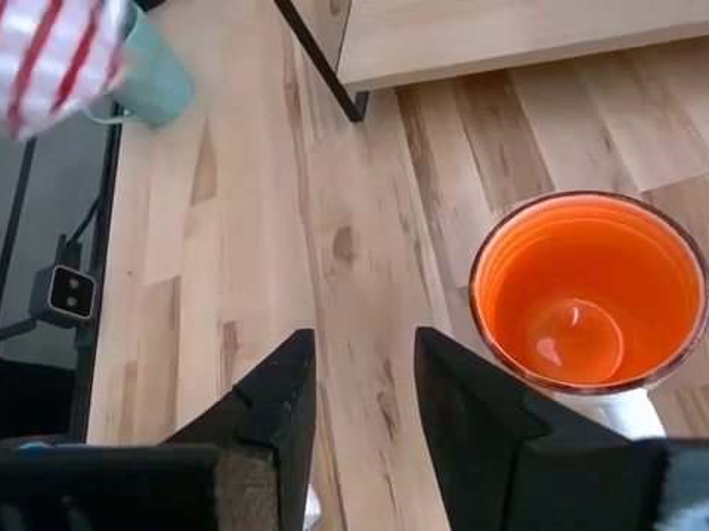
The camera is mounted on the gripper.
**Question:** Tell me how far into the scene the orange mug sits, measured from the camera. Answer in centimeters.
**Answer:** I'd say 25.1 centimetres.

**Question:** Could you work out how far sideways the hand has to go to line up with the orange mug (centimeters)?
**Answer:** From here, 13.0 centimetres to the right.

